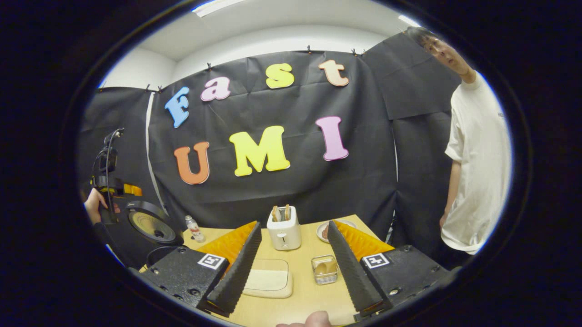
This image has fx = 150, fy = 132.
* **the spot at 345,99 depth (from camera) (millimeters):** 891
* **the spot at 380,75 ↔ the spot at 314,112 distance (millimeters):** 743
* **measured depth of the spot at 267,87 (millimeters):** 859
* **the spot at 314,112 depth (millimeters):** 898
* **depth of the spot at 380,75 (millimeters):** 799
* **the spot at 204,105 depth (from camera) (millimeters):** 803
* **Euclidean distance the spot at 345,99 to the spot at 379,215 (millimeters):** 999
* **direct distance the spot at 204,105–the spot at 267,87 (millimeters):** 461
